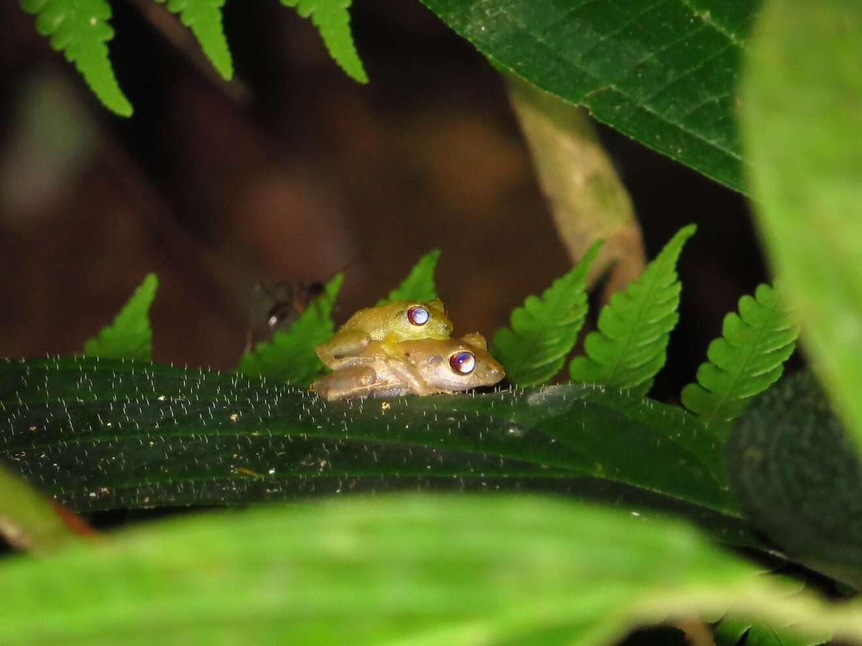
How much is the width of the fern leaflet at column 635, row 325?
1.1 cm
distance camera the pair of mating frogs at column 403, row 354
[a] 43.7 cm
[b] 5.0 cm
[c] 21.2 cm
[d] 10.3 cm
c
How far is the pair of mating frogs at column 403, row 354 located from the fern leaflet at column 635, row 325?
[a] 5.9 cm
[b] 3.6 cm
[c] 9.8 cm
b
